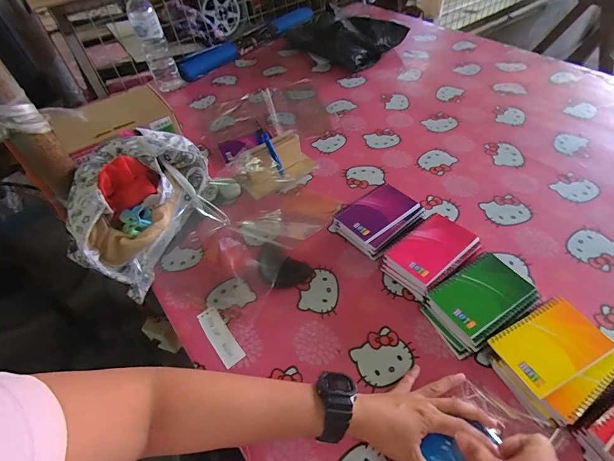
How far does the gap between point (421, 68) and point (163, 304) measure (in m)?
0.95

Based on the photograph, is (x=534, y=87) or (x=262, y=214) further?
(x=534, y=87)

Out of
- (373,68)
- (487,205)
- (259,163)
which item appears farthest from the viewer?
(373,68)

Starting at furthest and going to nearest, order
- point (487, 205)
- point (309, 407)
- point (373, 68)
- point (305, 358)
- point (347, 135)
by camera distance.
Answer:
point (373, 68)
point (347, 135)
point (487, 205)
point (305, 358)
point (309, 407)

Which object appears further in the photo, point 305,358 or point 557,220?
point 557,220

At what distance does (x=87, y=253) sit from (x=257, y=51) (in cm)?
96.7

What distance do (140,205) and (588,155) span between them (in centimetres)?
89.9

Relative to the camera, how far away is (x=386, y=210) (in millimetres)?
603

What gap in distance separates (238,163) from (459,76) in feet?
2.23

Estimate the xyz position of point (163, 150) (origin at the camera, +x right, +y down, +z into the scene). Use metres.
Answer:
(-0.267, -0.150, 0.659)

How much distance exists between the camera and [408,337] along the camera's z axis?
508mm

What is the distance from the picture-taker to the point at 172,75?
1.07 meters

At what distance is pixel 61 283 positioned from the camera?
144.3 centimetres

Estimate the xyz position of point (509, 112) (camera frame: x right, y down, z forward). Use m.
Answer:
(0.490, -0.286, 0.843)

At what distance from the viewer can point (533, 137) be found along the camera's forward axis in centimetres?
77.7

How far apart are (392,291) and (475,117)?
1.780 feet

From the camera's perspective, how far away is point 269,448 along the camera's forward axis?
43.3cm

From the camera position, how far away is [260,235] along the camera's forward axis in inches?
25.99

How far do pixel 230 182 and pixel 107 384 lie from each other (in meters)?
0.48

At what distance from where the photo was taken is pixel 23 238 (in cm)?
130.6

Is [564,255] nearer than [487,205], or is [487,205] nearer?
[564,255]

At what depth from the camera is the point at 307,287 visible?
1.910 feet

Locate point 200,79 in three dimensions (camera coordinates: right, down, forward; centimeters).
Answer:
(-33.3, -47.2, 110.6)
